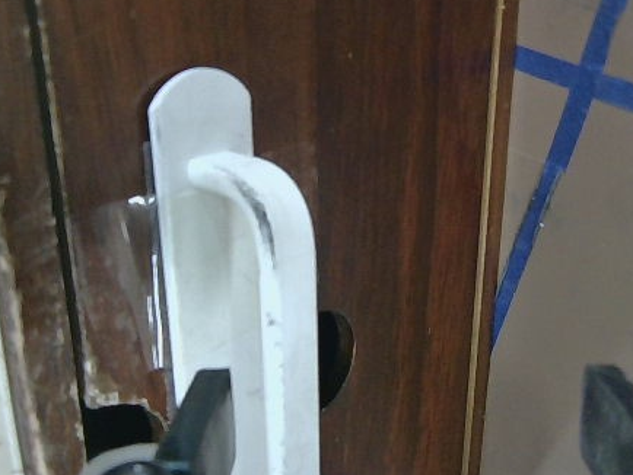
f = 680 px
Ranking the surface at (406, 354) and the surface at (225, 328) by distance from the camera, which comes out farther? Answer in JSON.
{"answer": "surface at (406, 354)"}
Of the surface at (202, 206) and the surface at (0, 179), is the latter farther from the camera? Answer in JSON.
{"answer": false}
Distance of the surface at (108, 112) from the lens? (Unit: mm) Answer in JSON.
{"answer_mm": 157}
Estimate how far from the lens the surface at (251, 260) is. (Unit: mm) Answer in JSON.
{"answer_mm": 179}
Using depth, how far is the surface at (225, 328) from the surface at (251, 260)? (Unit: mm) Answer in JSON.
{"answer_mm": 22}
